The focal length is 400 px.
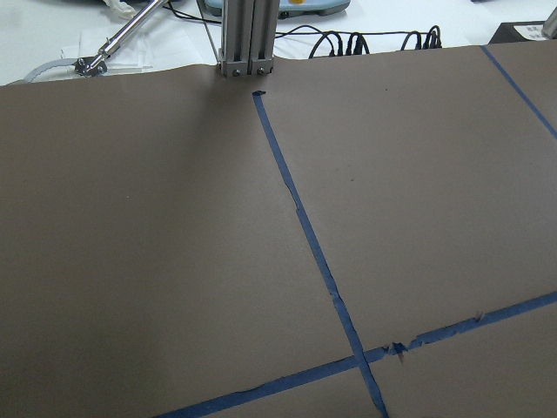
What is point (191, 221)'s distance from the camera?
0.41m

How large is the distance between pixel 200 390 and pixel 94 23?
66.2 centimetres

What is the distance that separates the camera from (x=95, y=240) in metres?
0.38

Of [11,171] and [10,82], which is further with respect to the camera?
[10,82]

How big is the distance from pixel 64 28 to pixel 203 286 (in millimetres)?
578

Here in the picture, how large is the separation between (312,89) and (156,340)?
0.37m

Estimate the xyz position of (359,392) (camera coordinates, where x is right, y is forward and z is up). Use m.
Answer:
(0.068, 0.340, -0.152)

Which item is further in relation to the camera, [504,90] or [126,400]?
[504,90]

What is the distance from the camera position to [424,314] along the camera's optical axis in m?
0.39

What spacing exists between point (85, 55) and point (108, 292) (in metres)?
0.47

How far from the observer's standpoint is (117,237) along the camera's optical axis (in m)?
0.39

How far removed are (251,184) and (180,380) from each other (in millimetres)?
209

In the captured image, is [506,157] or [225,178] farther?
[506,157]

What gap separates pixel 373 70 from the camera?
1.910 ft

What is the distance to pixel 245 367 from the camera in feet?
1.11

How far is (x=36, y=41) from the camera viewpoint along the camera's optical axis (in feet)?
2.18

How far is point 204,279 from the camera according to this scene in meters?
0.38

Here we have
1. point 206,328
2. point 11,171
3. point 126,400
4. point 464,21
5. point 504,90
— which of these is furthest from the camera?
point 464,21

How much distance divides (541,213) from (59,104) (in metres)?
0.58

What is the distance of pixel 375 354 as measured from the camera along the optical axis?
1.178ft

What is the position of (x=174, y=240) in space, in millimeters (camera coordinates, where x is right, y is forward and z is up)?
(-102, 394, -29)

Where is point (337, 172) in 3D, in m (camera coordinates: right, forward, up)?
(0.068, 0.469, 0.045)

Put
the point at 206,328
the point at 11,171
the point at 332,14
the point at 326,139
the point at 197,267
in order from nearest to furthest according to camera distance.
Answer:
the point at 206,328 < the point at 197,267 < the point at 11,171 < the point at 326,139 < the point at 332,14
